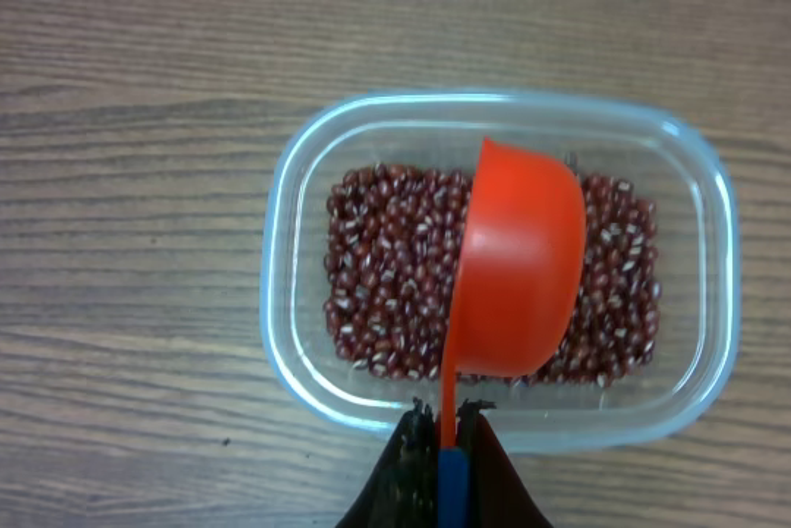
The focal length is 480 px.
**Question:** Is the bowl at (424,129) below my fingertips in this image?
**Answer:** No

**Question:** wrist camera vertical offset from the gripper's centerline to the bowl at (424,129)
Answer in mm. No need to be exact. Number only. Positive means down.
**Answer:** -43

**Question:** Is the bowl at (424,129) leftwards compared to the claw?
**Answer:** Yes

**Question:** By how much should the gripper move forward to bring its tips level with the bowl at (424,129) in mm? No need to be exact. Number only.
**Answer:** 103

